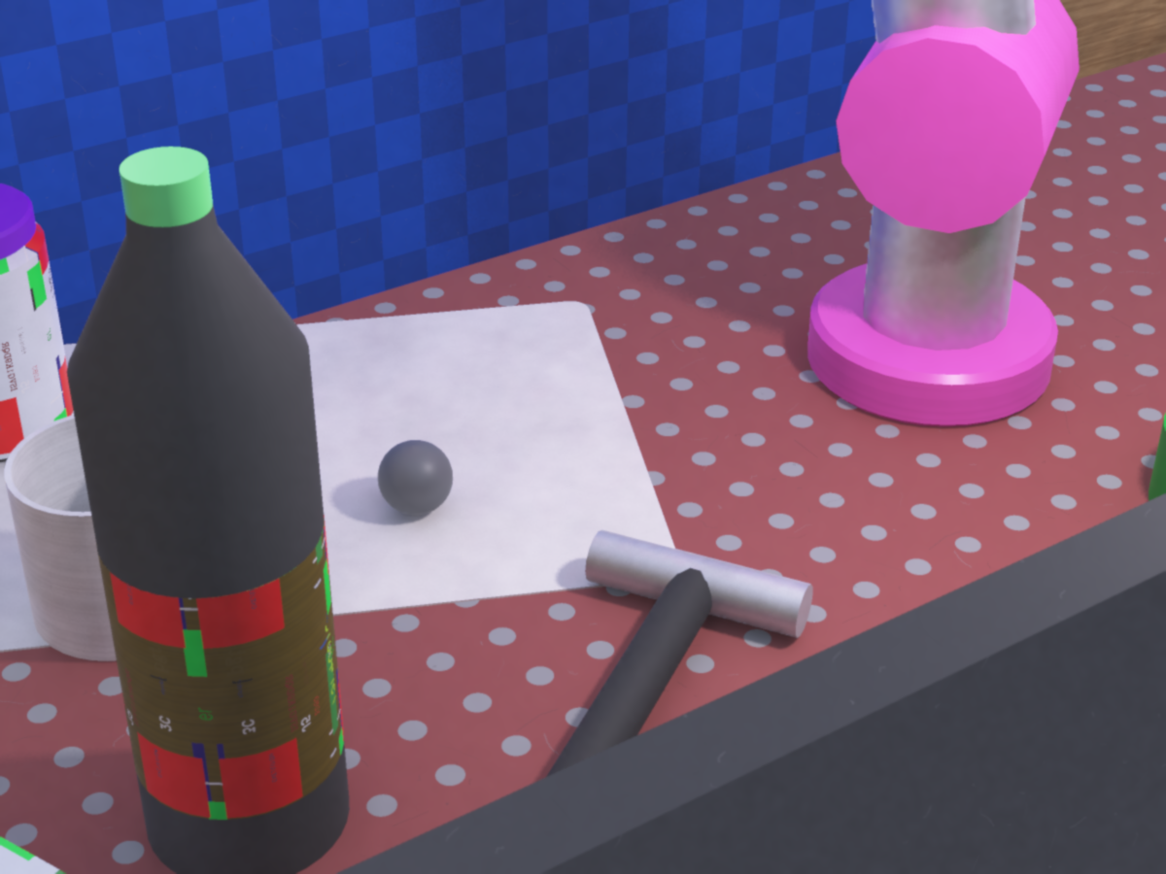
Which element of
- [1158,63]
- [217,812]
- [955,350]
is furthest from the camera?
[1158,63]

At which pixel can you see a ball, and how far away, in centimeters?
(415,477), 98.5 centimeters

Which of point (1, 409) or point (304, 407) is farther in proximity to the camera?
point (1, 409)

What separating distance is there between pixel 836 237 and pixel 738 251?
0.069 meters

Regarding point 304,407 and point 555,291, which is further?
point 555,291

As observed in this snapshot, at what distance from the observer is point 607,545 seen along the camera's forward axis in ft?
3.109

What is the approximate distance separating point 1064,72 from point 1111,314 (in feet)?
0.695

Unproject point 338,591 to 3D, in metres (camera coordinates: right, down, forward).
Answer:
(-0.123, 0.078, 0.957)

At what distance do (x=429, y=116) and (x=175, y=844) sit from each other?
85.2 cm

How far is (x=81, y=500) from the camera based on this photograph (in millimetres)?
956

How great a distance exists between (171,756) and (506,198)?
919 millimetres

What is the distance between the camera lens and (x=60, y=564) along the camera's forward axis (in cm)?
88.3

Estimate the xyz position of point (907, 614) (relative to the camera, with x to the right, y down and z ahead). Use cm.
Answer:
(6.8, 3.7, 40.2)

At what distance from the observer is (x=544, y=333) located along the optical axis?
3.826ft

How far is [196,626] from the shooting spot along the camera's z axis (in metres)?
0.716

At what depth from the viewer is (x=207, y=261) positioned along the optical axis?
0.665 m

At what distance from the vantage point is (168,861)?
0.802 metres

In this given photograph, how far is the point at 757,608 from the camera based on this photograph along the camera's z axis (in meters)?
0.920
